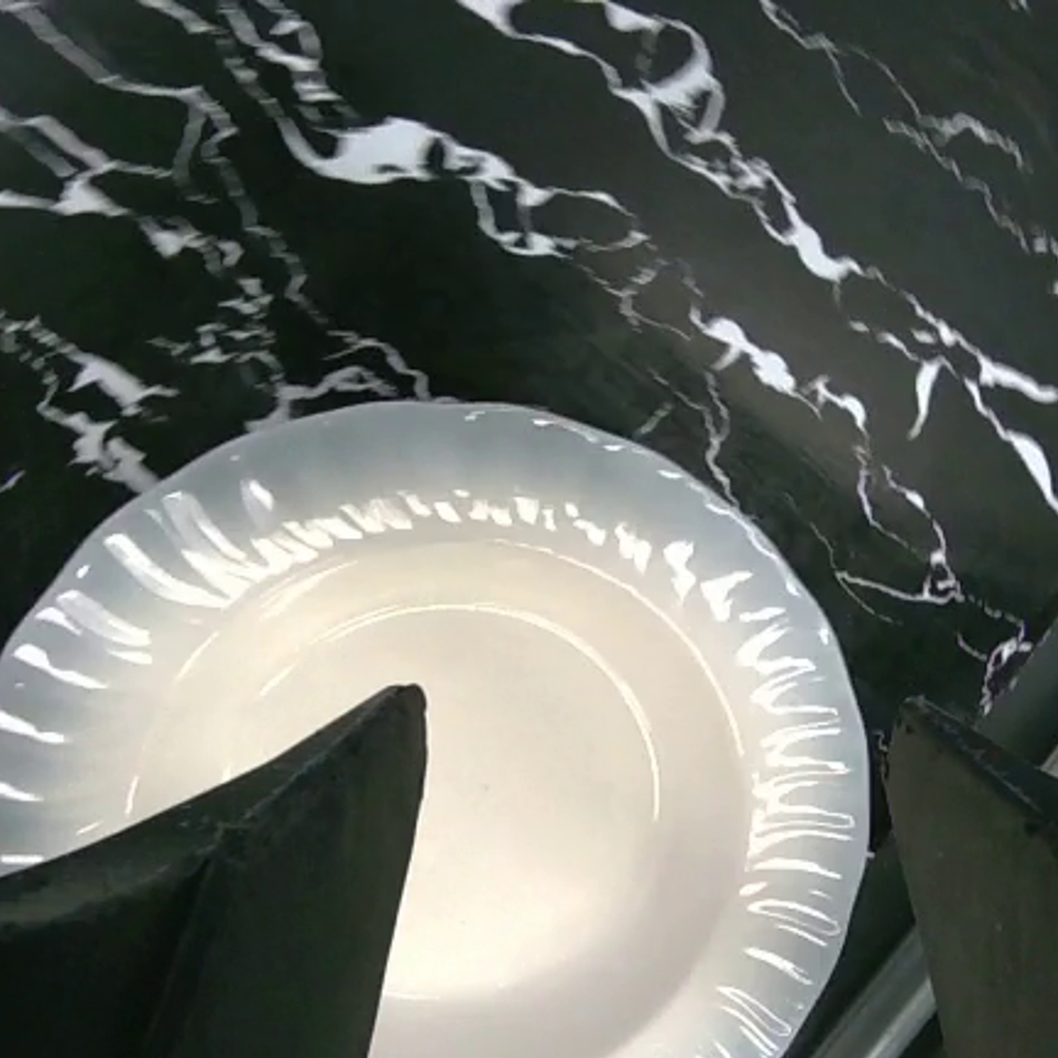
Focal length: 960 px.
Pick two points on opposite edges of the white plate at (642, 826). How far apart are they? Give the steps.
Physical size ≈ 20.4 cm
Opposite edges: (110, 521), (795, 1028)
Size in the image = sqrt((795 - 110)^2 + (1028 - 521)^2) = 852 px
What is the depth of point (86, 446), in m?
0.23
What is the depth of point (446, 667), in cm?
24.8
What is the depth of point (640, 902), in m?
0.26
